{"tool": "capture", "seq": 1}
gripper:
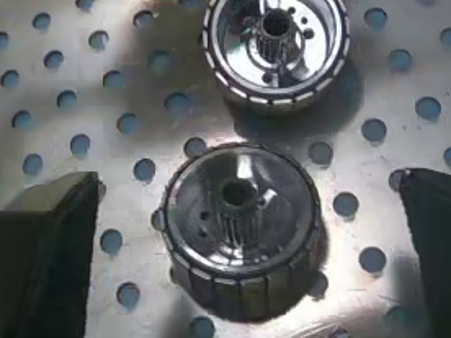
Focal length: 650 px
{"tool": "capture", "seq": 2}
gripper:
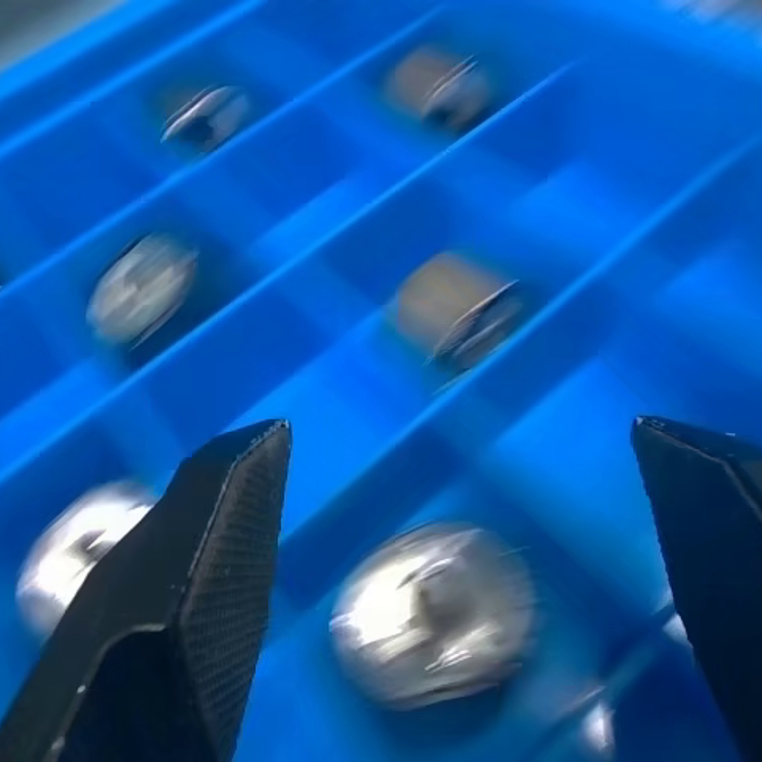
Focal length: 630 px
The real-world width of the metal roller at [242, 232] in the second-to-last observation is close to 4 cm.
